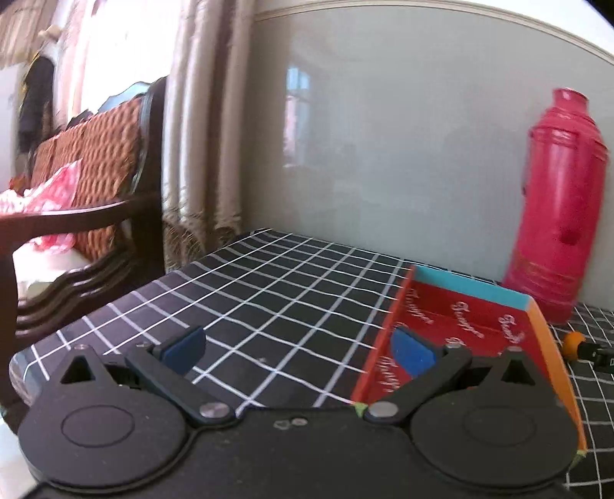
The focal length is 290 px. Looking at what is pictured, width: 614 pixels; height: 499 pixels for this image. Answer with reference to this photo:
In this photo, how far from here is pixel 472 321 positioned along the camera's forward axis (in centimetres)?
30.4

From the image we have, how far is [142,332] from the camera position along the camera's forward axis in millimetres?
254

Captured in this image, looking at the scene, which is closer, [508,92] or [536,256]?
[536,256]

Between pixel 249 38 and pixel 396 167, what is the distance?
1.387ft

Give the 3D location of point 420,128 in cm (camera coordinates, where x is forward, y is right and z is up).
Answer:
(45.7, 22.1, 24.3)

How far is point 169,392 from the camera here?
0.206 ft

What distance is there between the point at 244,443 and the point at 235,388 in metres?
0.174

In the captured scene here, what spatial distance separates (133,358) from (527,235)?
474 mm

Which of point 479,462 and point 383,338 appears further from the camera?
point 383,338

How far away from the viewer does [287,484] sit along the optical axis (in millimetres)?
39

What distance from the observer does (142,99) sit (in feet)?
1.905

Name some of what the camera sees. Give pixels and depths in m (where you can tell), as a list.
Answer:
- woven cushion (88, 172): 0.704 m
- mandarin (575, 343)
- curtain (200, 126): 0.503 m

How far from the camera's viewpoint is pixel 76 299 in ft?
1.613

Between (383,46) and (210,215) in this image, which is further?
(210,215)

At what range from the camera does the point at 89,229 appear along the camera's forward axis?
1.569ft

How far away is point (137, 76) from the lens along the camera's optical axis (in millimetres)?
862

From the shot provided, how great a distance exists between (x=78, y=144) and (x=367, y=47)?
1067 millimetres

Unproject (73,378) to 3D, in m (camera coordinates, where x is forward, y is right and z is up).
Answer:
(0.063, -0.071, -0.037)
